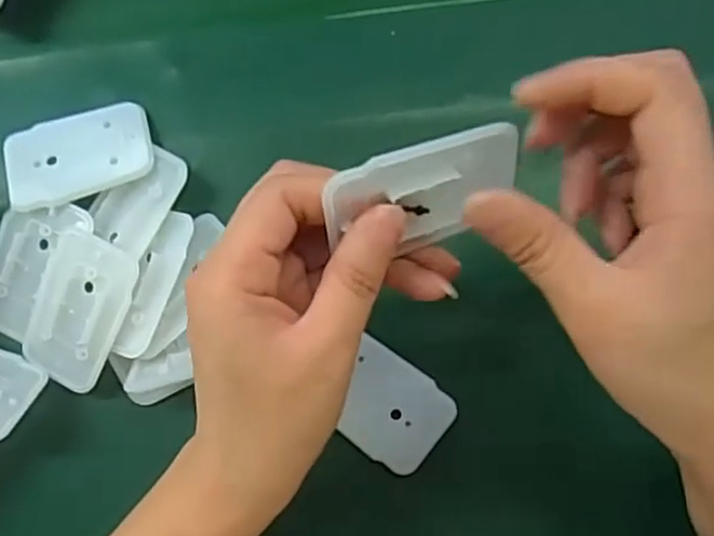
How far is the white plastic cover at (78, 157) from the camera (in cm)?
32.5
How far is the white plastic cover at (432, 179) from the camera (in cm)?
23.6
